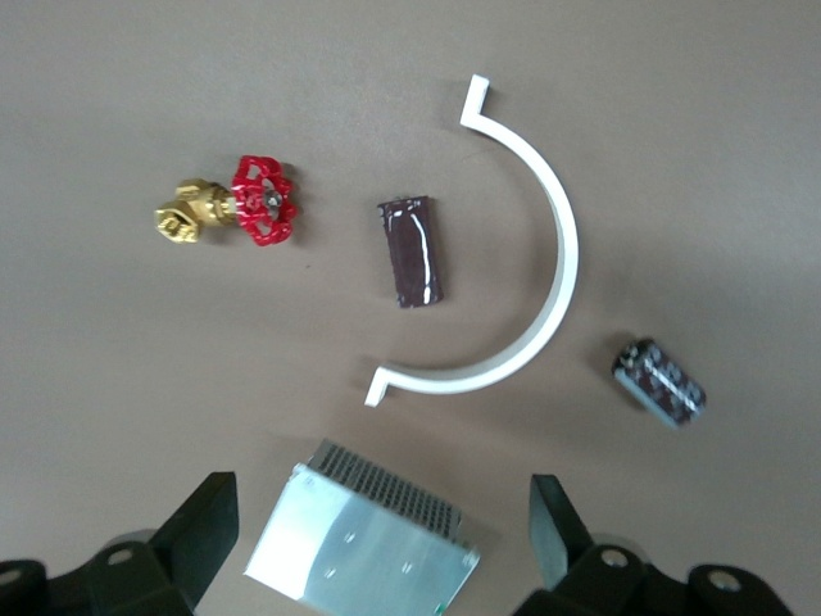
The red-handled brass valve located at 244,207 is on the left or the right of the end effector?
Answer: Left.
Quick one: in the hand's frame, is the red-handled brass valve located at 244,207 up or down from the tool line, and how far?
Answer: Up: 11.0 centimeters.
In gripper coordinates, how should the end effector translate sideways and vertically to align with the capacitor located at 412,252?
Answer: Right: 0.9 centimeters, up: 8.6 centimeters.
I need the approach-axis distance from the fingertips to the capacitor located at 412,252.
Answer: 13.4 centimeters.
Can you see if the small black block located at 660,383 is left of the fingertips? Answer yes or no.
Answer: No.
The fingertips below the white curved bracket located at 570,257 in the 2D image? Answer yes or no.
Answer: Yes.
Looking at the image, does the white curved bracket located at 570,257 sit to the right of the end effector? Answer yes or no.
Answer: Yes.
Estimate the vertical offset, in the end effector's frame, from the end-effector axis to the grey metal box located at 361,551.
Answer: Down: 10.5 centimeters.
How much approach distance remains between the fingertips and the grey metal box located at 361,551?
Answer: 14.7 centimeters.
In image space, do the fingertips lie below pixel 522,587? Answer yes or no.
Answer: No.
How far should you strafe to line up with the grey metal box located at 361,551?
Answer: Left: 2.5 centimeters.
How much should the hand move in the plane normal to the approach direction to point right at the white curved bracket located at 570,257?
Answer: Right: 9.6 centimeters, up: 8.3 centimeters.
